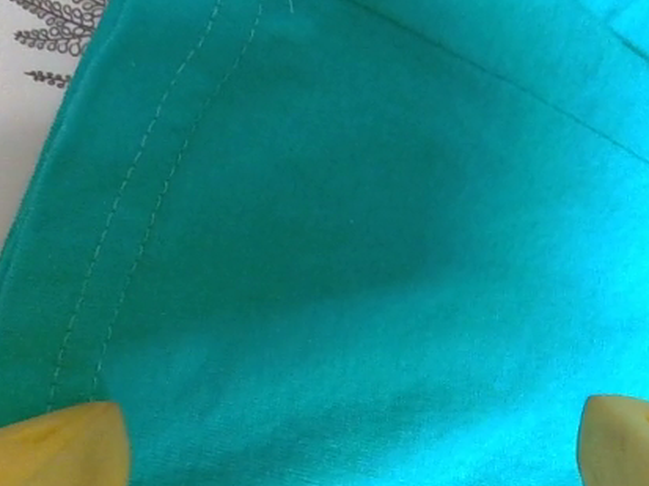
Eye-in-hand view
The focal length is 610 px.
Q1. Under 0.094 m from my fingertips to the teal cloth at 442,145? True or false?
A1. True.

